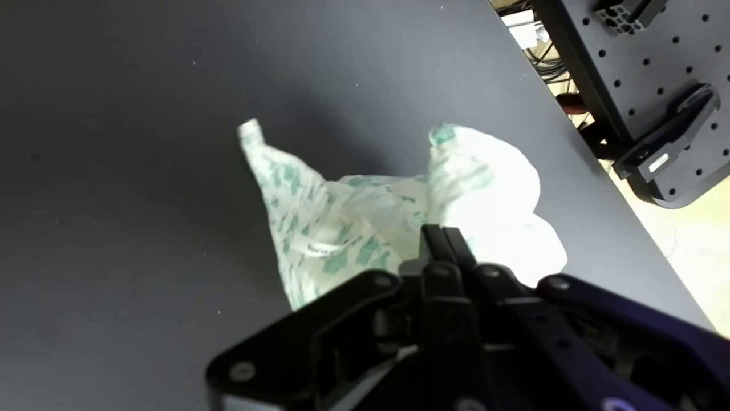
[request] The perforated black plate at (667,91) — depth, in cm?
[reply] 37.6 centimeters
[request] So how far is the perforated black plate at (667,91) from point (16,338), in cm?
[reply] 62.1 centimeters
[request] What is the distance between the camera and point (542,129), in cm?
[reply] 38.1 centimeters
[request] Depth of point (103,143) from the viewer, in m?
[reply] 0.340 meters
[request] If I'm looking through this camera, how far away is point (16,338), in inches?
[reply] 14.7 inches
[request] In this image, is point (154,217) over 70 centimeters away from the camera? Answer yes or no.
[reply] no
